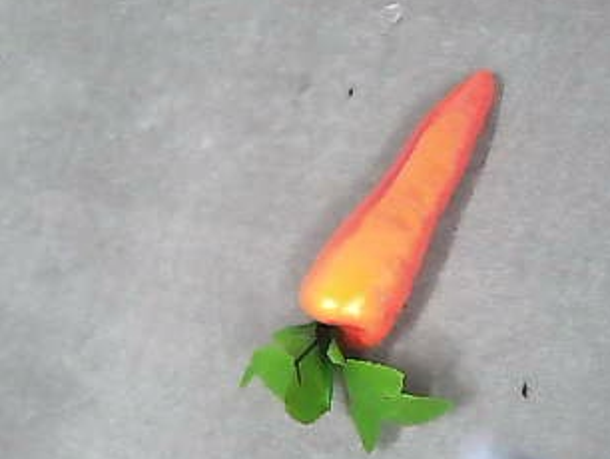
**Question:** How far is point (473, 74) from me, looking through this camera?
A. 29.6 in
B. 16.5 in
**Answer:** B

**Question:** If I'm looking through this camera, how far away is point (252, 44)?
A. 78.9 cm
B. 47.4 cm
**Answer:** B

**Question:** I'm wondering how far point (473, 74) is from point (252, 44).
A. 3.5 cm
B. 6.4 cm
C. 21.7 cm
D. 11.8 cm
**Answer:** D

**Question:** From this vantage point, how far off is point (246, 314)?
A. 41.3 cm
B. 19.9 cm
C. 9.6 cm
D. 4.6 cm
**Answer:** A

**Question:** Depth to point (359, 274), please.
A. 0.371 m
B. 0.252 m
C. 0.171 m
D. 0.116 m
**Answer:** A

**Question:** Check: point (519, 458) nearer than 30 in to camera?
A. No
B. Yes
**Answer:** B

